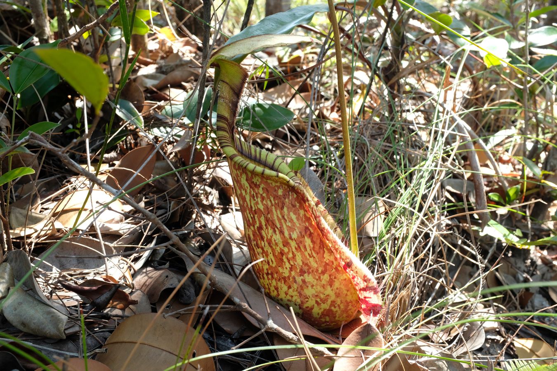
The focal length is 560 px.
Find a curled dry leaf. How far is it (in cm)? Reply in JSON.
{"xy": [81, 258], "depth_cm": 43.5}
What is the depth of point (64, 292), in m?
0.408
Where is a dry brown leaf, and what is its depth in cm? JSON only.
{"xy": [262, 304], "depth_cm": 39.7}
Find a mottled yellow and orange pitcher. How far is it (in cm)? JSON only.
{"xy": [291, 228], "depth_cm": 37.1}
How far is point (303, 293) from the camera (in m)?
0.387
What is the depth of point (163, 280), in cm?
41.6
